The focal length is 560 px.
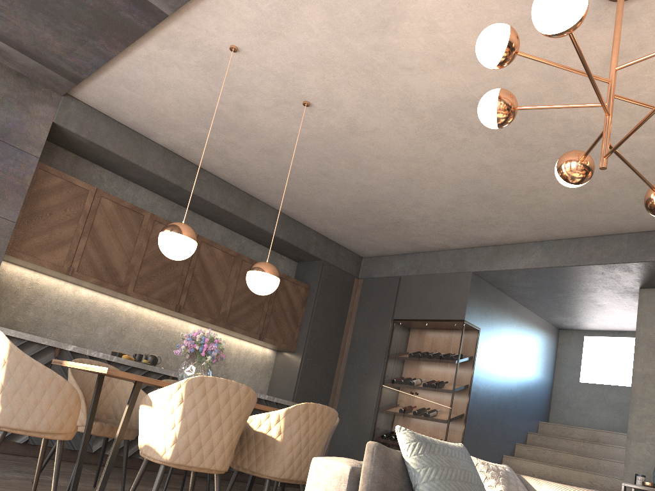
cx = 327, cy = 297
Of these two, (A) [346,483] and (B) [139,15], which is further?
(B) [139,15]

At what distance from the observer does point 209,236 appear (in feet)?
21.4

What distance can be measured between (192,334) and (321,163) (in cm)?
237

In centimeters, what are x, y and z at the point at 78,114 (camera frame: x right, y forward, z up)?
(-221, 502, 163)

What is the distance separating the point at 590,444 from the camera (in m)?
6.66

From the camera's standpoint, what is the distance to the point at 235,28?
12.0ft

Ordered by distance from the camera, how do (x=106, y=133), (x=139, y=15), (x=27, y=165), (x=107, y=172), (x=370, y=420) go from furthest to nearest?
(x=370, y=420) → (x=107, y=172) → (x=106, y=133) → (x=27, y=165) → (x=139, y=15)

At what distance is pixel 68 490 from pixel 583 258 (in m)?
4.81

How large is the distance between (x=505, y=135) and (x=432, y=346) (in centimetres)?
286

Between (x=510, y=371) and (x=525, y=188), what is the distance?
2.82 metres

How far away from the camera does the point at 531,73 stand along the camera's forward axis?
11.4ft

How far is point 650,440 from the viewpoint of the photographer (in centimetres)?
528

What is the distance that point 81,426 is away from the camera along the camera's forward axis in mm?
3447

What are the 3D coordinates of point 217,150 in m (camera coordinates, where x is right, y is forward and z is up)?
(-1.06, 5.43, 1.41)

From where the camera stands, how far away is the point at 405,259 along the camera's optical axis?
7.11 meters

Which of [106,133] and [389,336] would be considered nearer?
[106,133]

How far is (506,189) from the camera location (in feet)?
16.3

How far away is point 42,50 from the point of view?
430cm

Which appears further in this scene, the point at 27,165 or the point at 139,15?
the point at 27,165

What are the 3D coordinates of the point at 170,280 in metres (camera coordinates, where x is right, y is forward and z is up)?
(-1.61, 5.78, 0.17)

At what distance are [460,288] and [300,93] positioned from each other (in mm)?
3118

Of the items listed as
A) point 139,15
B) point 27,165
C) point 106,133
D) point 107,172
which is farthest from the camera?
point 107,172

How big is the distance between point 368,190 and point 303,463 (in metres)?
3.18
